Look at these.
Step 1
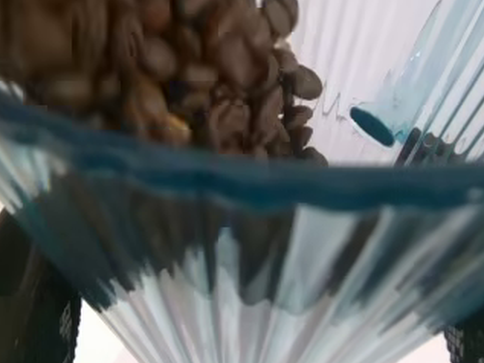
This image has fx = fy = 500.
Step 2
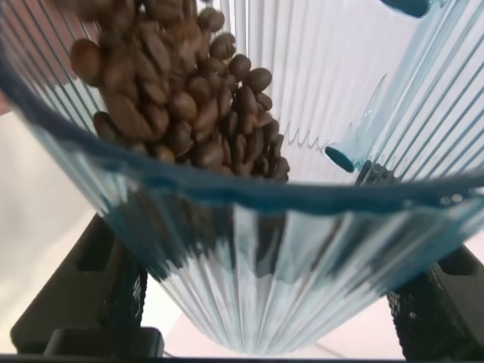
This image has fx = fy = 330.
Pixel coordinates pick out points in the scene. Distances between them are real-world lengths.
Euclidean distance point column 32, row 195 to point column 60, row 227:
43 mm
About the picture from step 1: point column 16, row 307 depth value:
70 mm
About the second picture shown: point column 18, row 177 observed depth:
181 mm
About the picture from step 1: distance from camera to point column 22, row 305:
70 mm
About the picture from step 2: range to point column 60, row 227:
230 mm
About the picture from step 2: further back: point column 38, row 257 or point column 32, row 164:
point column 38, row 257
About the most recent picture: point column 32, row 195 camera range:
195 mm
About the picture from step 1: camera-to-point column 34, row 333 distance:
70 mm
